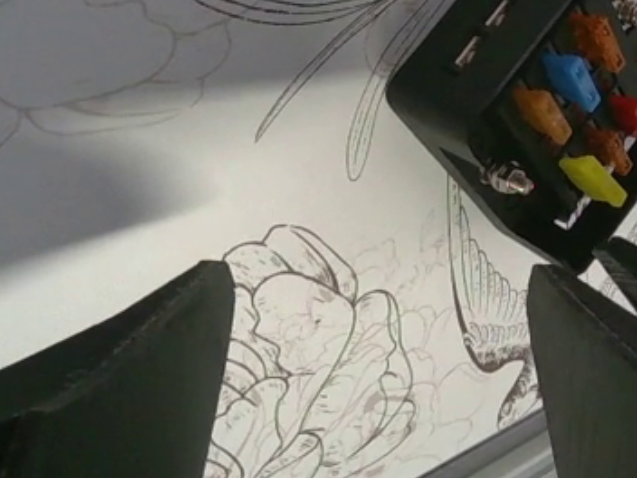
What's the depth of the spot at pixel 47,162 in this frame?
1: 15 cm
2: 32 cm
1
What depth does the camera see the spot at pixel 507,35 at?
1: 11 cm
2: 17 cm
2
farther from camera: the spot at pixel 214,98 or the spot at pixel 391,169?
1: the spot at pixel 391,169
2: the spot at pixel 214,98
1
